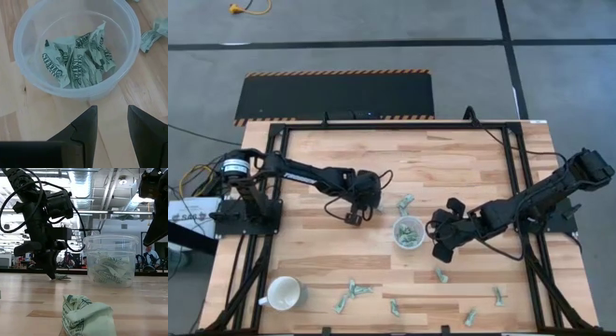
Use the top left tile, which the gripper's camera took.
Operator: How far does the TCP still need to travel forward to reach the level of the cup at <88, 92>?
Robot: 0.9 cm.
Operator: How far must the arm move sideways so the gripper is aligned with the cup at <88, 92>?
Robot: Left 1.8 cm.
